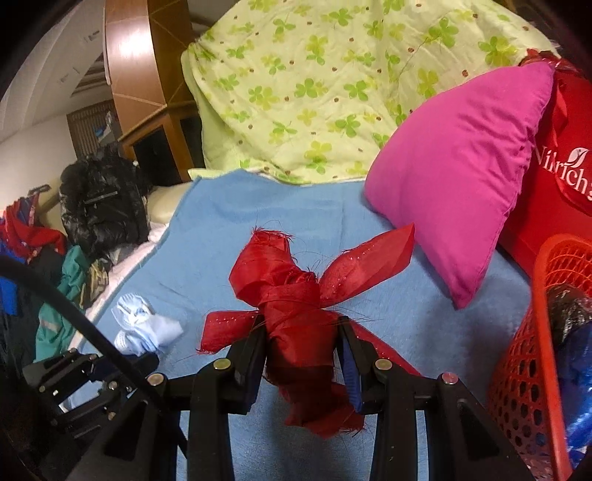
Between the spot at pixel [464, 231] and the spot at pixel [397, 302], which is at greater depth?
Answer: spot at pixel [397, 302]
The spot at pixel [390, 211] nearer to the lens than the spot at pixel [147, 335]? Write 1 for yes and 0 for no.
Answer: 0
In terms of depth, which comes first from the camera: the spot at pixel [275, 247] or the spot at pixel [232, 113]?
Answer: spot at pixel [275, 247]
Depth to the spot at pixel [254, 295], please. Answer in centimeters. Number only.
Answer: 11.8
Could you tell me how far apart the spot at pixel [232, 113] and the spot at pixel [390, 211] really are, in centimeters? Number only.
Answer: 76.0
